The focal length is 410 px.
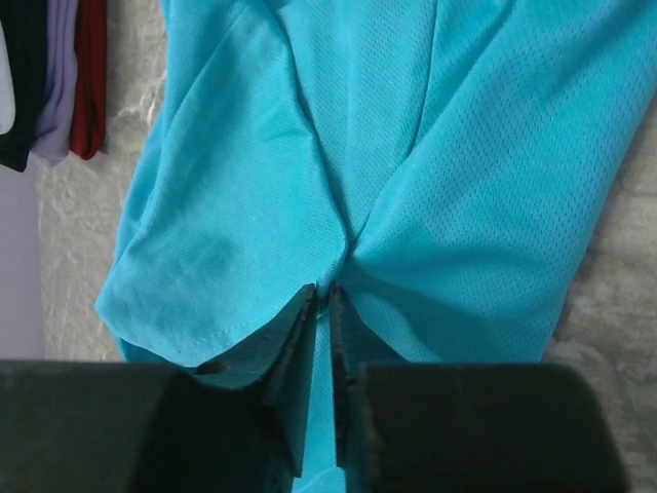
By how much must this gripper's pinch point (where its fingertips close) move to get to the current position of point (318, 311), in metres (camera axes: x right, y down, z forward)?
(-0.002, 0.008, 0.011)

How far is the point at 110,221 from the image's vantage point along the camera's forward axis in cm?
35.4

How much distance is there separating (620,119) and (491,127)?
0.03 m

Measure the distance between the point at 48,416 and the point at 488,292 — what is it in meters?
0.12

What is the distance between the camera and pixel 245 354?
0.08m

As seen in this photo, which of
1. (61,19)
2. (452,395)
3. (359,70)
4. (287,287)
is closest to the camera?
(452,395)

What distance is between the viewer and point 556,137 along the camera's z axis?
0.360 ft

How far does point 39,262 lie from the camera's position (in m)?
0.56

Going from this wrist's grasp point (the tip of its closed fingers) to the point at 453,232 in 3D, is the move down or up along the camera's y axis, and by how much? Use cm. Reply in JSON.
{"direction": "up", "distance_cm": 2.2}

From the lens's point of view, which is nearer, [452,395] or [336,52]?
[452,395]

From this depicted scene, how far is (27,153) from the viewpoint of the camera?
312 mm

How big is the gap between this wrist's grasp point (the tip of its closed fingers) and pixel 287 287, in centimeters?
3.4

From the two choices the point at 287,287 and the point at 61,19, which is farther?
the point at 61,19

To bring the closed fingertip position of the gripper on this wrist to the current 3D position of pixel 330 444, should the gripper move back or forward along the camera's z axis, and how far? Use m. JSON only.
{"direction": "forward", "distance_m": 0.020}

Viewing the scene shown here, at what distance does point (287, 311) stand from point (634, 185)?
9.8cm

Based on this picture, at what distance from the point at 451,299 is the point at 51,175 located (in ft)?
1.65

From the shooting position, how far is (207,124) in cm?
19.0

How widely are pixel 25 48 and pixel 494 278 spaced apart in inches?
13.19

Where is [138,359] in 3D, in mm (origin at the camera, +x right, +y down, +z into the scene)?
(-114, 66, 229)

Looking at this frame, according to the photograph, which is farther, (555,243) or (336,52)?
(336,52)

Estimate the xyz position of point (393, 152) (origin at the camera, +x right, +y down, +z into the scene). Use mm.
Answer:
(20, -32, 142)

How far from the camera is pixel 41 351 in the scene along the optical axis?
2.042 feet

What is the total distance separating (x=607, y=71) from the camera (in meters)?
0.10

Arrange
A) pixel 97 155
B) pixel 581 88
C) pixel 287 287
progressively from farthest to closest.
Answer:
pixel 97 155, pixel 287 287, pixel 581 88

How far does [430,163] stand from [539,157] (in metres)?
0.03

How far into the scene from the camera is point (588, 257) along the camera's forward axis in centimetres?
11.2

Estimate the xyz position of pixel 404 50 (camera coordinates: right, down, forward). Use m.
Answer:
(0.022, -0.064, 0.132)
